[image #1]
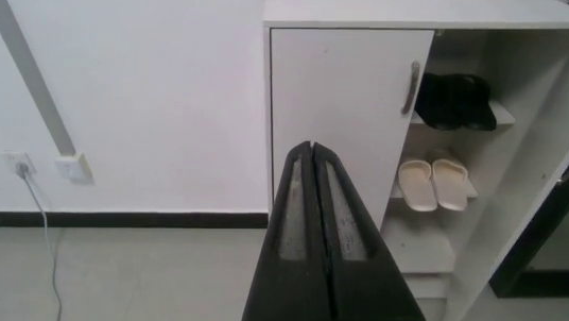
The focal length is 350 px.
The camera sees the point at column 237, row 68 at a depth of 827mm.
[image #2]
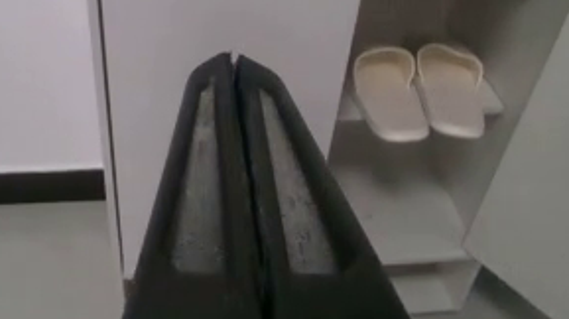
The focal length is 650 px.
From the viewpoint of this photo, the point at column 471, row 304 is 1071mm away.
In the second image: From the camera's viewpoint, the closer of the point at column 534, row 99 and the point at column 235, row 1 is the point at column 235, row 1.
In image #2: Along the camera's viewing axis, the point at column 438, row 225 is 980mm out.
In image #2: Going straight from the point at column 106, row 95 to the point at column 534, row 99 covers 467mm.
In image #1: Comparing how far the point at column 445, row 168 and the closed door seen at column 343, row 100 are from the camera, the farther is the point at column 445, row 168.
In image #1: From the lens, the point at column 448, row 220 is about 963mm away.
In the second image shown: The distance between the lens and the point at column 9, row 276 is 972mm.
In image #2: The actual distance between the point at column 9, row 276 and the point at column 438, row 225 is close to 650mm.
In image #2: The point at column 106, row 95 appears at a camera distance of 603mm.
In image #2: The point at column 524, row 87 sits 793mm from the camera.
